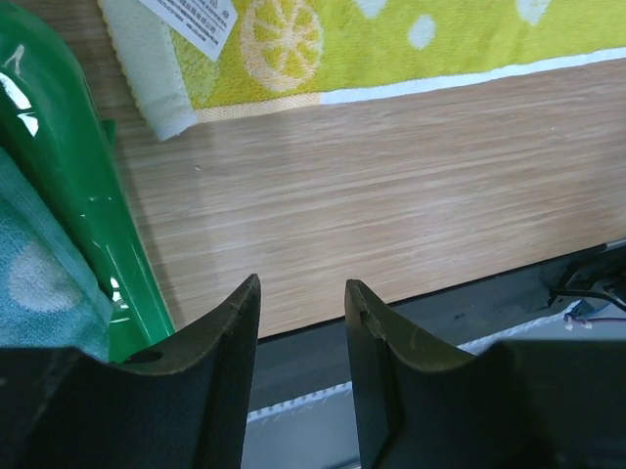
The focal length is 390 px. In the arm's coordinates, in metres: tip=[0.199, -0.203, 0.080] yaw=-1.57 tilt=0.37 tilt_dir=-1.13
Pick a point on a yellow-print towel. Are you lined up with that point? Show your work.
Yellow-print towel: at (294, 53)
Going straight down, the gripper lands at: (260, 186)
Error right in the image: about 0.019 m
Error up in the image: about 0.064 m
Image right, in the arm's axes = (cos(yaw), sin(yaw)) = (cos(-1.57), sin(-1.57)) = (0.001, -1.000)
Image up, in the arm's axes = (-sin(yaw), cos(yaw)) = (1.000, 0.001)
Move = error right * image right + error up * image up = 0.019 * (0.001, -1.000) + 0.064 * (1.000, 0.001) = (0.064, -0.019) m
Target = tip + move = (0.199, -0.203) + (0.064, -0.019) = (0.263, -0.222) m
Distance to move = sqrt(0.064^2 + (-0.019)^2) = 0.067 m
Lined up (within 0.02 m)? 0.067 >= 0.02, so no
